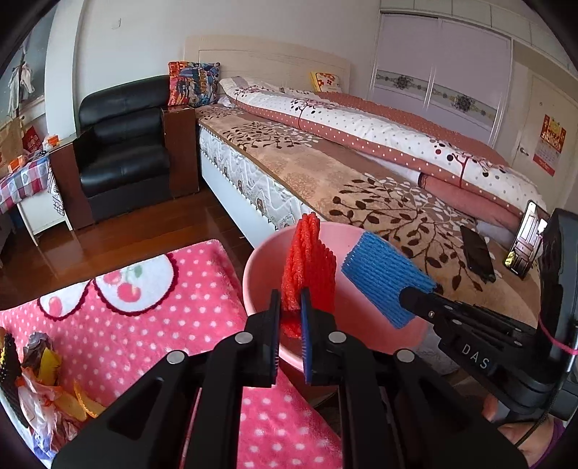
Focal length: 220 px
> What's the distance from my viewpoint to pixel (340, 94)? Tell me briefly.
Looks like 172.2 centimeters.
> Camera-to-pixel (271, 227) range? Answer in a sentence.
Its depth is about 68.6 centimeters.
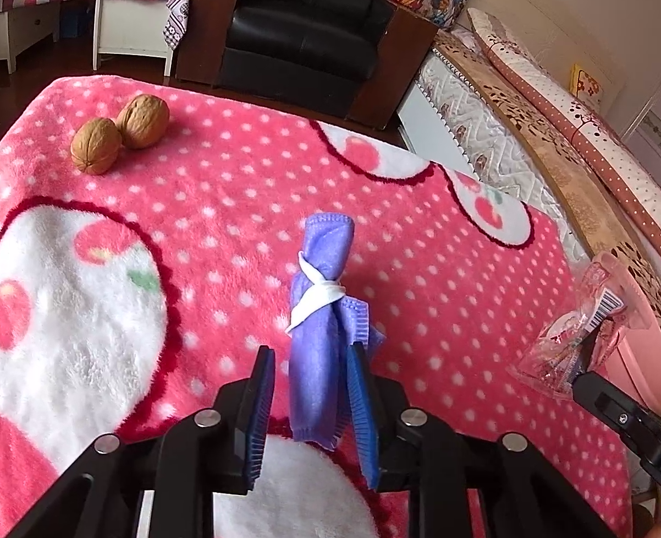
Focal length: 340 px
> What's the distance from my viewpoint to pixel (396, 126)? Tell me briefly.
Looks like 136.1 centimeters.
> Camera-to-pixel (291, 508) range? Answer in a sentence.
Its depth is about 10.9 centimeters.
